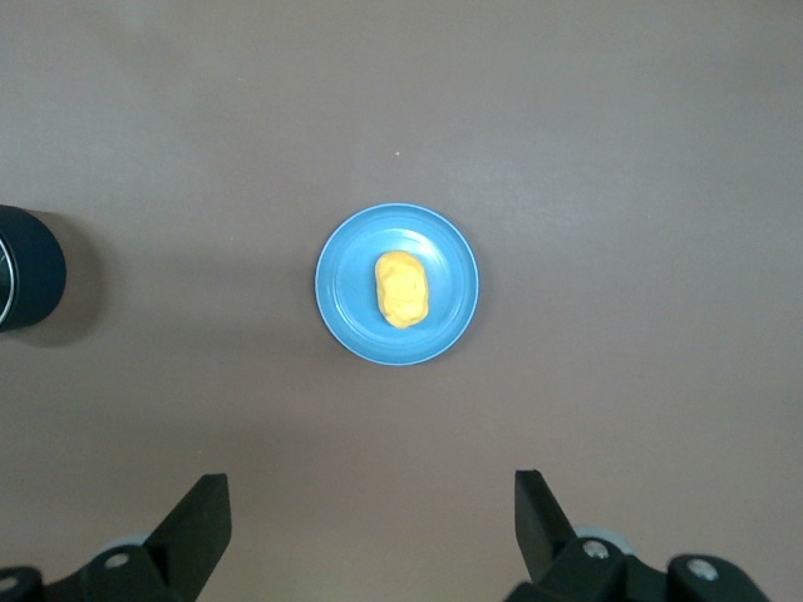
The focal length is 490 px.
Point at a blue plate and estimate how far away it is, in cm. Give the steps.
Location: (394, 226)
Opposite edges: (315, 284), (478, 284)
Apparent size = 478 - 315 = 163 px
Physical size ≈ 19.8 cm
Distance = focal length × physical size / apparent size = 490 × 19.8 / 163 = 59.5 cm
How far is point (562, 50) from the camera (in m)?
0.560
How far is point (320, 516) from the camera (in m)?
0.664
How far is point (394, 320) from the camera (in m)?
0.567
